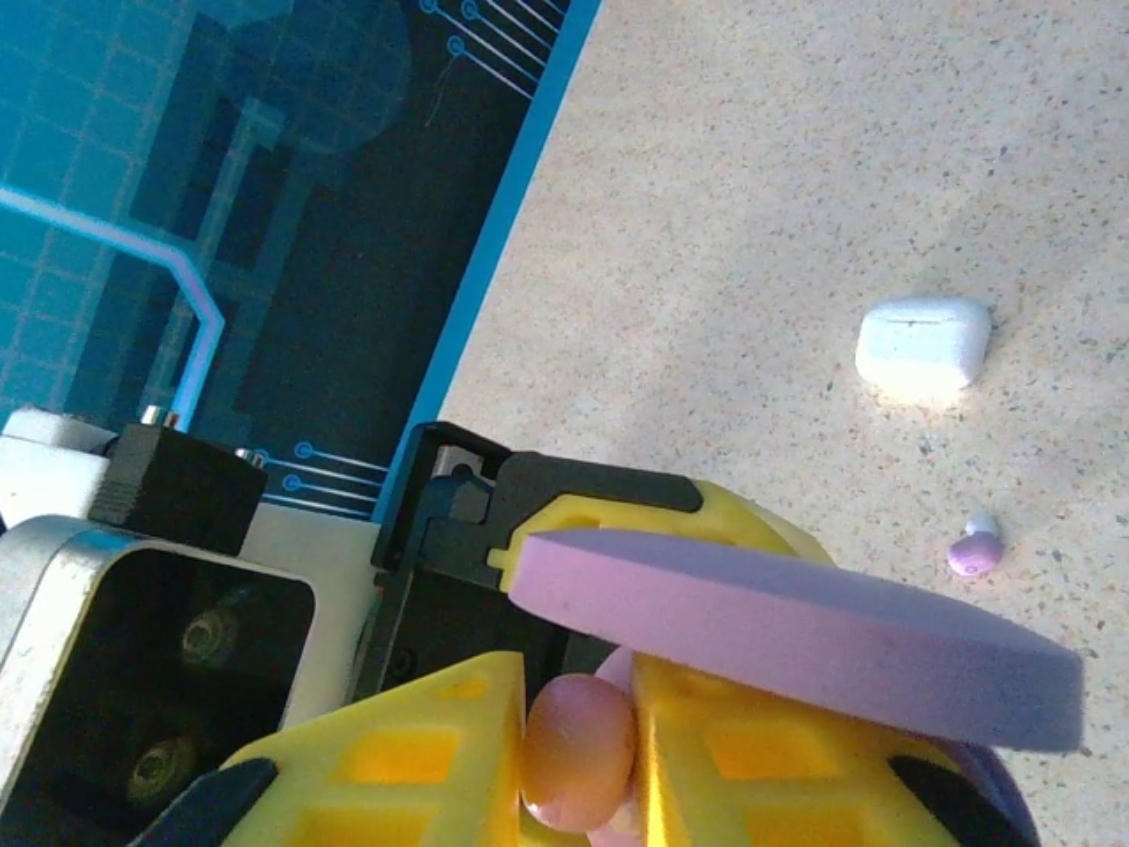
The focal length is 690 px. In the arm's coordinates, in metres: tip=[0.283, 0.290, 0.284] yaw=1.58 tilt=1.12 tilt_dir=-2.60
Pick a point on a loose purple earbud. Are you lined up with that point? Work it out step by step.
Loose purple earbud: at (974, 553)
Where the gripper would land if lowered vertically: (577, 687)
Offset right in the image ≈ -0.020 m (as if seen from straight overhead; perspective puts the point's pixel right of the landing spot)
Offset up in the image ≈ 0.066 m
Image right, in the arm's axes = (cos(yaw), sin(yaw)) = (cos(1.58), sin(1.58)) = (-0.009, 1.000)
Image up, in the arm's axes = (-sin(yaw), cos(yaw)) = (-1.000, -0.009)
Move = offset right * image right + offset up * image up = -0.020 * (-0.009, 1.000) + 0.066 * (-1.000, -0.009) = (-0.066, -0.021) m
Target = tip + move = (0.283, 0.290) + (-0.066, -0.021) = (0.217, 0.269) m
Length of the move = sqrt((-0.066)^2 + (-0.021)^2) = 0.069 m
Lined up (within 0.02 m)? 0.069 >= 0.02, so no
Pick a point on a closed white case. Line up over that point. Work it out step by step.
Closed white case: at (921, 348)
Where the gripper would land if lowered vertically: (577, 687)
Offset right in the image ≈ -0.018 m (as if seen from straight overhead; perspective puts the point's pixel right of the landing spot)
Offset up in the image ≈ 0.162 m
Image right, in the arm's axes = (cos(yaw), sin(yaw)) = (cos(1.58), sin(1.58)) = (-0.009, 1.000)
Image up, in the arm's axes = (-sin(yaw), cos(yaw)) = (-1.000, -0.009)
Move = offset right * image right + offset up * image up = -0.018 * (-0.009, 1.000) + 0.162 * (-1.000, -0.009) = (-0.162, -0.019) m
Target = tip + move = (0.283, 0.290) + (-0.162, -0.019) = (0.121, 0.271) m
Length of the move = sqrt((-0.162)^2 + (-0.019)^2) = 0.163 m
Lined up before the move (within 0.02 m)? 0.163 >= 0.02, so no
